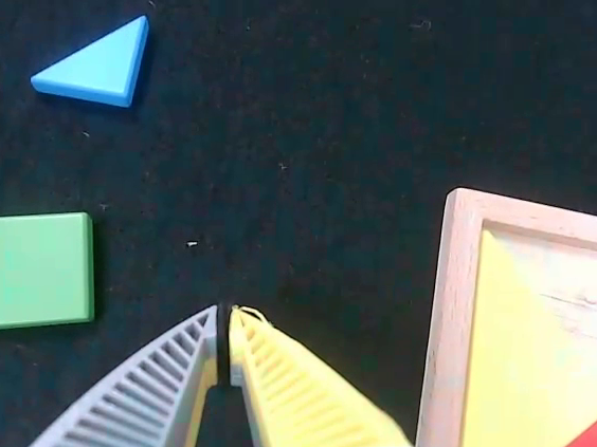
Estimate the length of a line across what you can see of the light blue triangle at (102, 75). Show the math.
Actual size ~ 2.5 cm
Opposite edges: (86, 46), (119, 106)
Size in the image = sqrt((119 - 86)**2 + (106 - 46)**2) = 68 px
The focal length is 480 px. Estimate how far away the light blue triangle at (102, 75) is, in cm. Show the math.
Distance from the camera = focal length * actual size / size in the image = 480 * 2.5 / 68 = 17.6 cm
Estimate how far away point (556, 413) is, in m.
0.156
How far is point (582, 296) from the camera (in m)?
0.167
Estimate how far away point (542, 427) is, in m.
0.155
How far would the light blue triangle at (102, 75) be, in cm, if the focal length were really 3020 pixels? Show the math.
Distance from the camera = focal length * actual size / size in the image = 3020 * 2.5 / 68 = 111.0 cm
